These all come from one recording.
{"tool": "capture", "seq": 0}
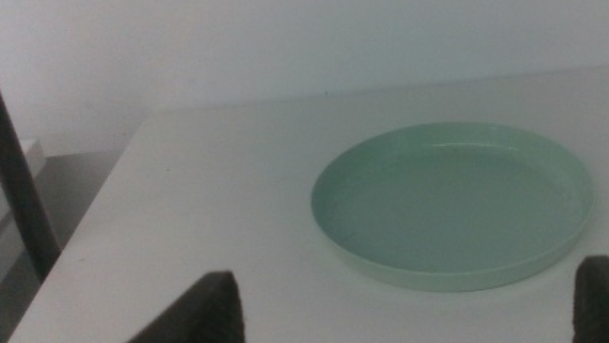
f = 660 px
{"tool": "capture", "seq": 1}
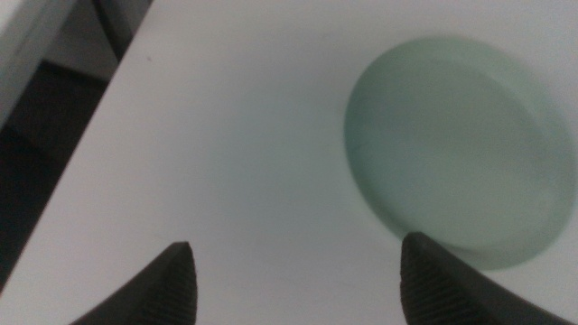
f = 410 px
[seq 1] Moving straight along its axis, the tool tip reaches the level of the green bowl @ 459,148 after 0.22 meters.
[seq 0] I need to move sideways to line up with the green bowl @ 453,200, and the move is 0.04 meters right.
